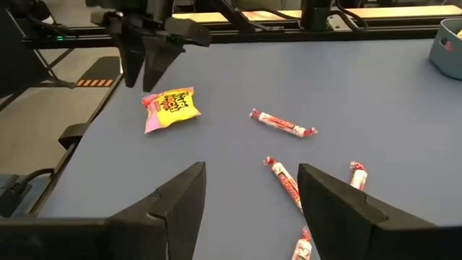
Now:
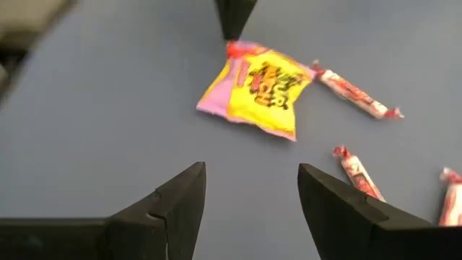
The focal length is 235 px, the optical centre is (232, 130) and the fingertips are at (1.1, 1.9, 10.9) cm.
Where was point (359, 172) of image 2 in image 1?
[280, 171]
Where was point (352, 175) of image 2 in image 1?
[277, 174]
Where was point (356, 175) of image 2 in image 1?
[279, 173]
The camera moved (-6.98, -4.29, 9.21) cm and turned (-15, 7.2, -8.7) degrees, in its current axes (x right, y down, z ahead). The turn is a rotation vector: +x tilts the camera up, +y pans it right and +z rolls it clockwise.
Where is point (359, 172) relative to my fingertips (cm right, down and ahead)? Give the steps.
In image 1: (280, 171)
Lens distortion: small
Corrected for the turn = (280, 171) rotated by (15, -7.2, 8.7) degrees = (247, 113)
Parallax in x = 247 − 359 = -112 px
Pixels from centre = 247 − 232 = 15 px
Depth = (focal length × move right − pixels from centre × move ahead) ÷ parallax = (235 × (-6.98) − 15 × 9.21) ÷ (-112) = (-1640.3 − 138.15) ÷ (-112) = -1778.45 ÷ (-112) = 15.9 cm
Right of the camera = (x − centre x) × depth ÷ focal length = (359 − 232) × 15.9 ÷ 235 = 8.6 cm
Down from the camera = (y − centre y) × depth ÷ focal length = (172 − 130) × 15.9 ÷ 235 = 2.8 cm
Offset = (right, down, depth) − fingertips = (8.6, 2.8, 15.9) − (1.1, 1.9, 10.9) = (7.5, 0.9, 5.0) cm
Between the fingers? no
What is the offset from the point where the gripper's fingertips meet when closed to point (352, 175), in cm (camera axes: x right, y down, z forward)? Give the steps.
In image 1: (277, 174)
Lens distortion: small
Corrected for the turn = (277, 174) rotated by (15, -7.2, 8.7) degrees = (244, 116)
Parallax in x = 244 − 352 = -108 px
Pixels from centre = 244 − 232 = 12 px
Depth = (focal length × move right − pixels from centre × move ahead) ÷ parallax = (235 × (-6.98) − 12 × 9.21) ÷ (-108) = (-1640.3 − 110.52) ÷ (-108) = -1750.82 ÷ (-108) = 16.2 cm
Right of the camera = (x − centre x) × depth ÷ focal length = (352 − 232) × 16.2 ÷ 235 = 8.3 cm
Down from the camera = (y − centre y) × depth ÷ focal length = (175 − 130) × 16.2 ÷ 235 = 3.1 cm
Offset = (right, down, depth) − fingertips = (8.3, 3.1, 16.2) − (1.1, 1.9, 10.9) = (7.2, 1.2, 5.3) cm
Between the fingers? no
